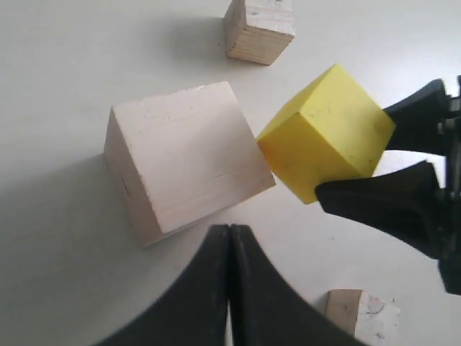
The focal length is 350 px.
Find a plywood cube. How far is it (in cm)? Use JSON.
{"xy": [184, 156], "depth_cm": 20.9}
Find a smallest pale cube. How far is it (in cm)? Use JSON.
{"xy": [258, 25], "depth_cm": 31.1}
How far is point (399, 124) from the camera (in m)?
0.229
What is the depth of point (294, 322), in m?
0.066
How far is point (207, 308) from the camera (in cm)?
7.0
